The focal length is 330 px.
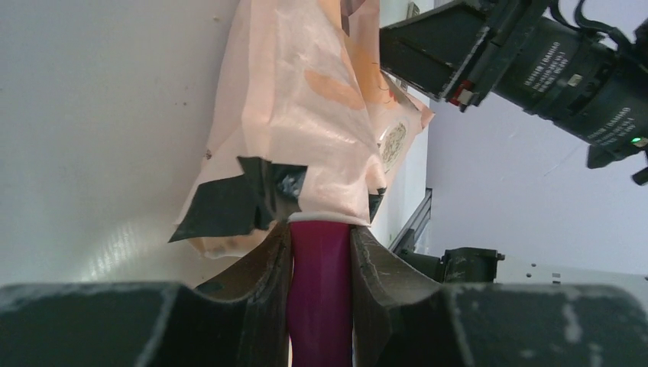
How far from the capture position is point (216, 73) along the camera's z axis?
6.53 inches

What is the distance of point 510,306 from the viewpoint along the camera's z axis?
0.03 metres

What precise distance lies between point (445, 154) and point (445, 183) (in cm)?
6.8

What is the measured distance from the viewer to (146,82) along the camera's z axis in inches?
5.24

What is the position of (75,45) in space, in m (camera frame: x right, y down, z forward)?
(-0.085, -0.047, 0.110)

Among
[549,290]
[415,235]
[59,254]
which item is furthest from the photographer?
[415,235]

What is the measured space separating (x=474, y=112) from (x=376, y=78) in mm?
566

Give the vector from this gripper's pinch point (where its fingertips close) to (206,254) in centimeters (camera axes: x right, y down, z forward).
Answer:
(-5.7, 1.6, 1.0)

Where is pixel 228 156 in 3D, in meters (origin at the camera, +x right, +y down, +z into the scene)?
(-0.037, -0.011, 0.126)

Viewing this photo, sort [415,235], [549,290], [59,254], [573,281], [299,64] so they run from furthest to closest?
[415,235]
[573,281]
[299,64]
[59,254]
[549,290]

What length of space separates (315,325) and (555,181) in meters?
0.73

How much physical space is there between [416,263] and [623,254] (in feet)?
1.55

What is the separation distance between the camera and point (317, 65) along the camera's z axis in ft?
0.47

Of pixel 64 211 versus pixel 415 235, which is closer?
pixel 64 211

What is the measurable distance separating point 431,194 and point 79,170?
0.75m

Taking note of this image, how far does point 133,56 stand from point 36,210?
2.57 inches

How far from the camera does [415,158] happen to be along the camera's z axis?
0.60 metres

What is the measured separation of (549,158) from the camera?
0.65 m

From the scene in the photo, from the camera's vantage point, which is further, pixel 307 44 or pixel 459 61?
pixel 459 61

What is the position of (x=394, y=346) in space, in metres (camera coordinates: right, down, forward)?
(0.011, 0.027, 0.054)

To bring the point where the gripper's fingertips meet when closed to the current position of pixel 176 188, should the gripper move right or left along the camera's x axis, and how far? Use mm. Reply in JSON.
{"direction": "left", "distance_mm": 67}

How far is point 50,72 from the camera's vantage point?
0.10 m

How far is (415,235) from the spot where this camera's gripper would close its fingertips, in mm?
529

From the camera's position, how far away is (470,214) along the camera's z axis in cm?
75.9

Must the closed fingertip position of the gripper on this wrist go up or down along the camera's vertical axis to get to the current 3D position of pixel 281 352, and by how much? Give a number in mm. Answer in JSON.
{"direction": "down", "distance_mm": 30}

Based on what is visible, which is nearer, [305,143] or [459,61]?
[305,143]

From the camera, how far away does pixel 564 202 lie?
0.66 m
